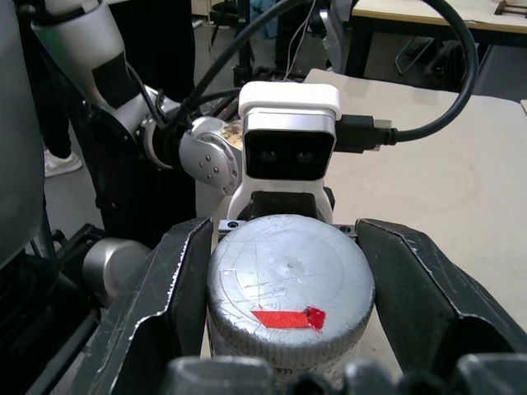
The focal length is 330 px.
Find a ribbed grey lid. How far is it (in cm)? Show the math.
Location: (281, 262)
Opposite edges: (207, 283), (373, 298)
Apparent span = sqrt((373 - 207)^2 + (298 - 283)^2) = 167 px
Real span ≈ 4.1 cm
Depth = focal length * real span / apparent span = 330 * 4.1 / 167 = 8.1 cm
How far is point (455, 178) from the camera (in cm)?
40.0
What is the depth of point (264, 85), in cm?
14.2
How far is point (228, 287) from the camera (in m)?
0.08
